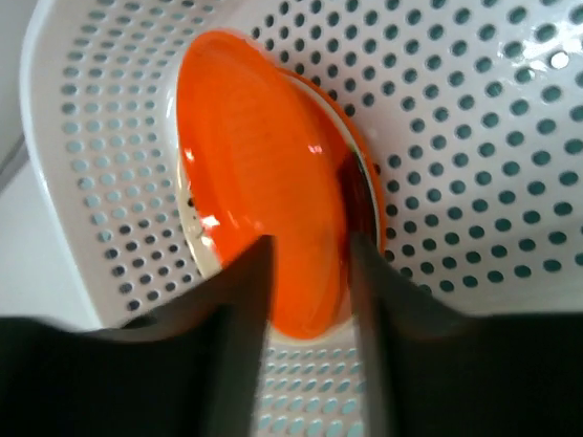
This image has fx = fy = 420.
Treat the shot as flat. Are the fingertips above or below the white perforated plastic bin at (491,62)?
below
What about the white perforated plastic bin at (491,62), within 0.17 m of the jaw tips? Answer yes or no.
yes
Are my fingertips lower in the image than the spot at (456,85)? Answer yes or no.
yes
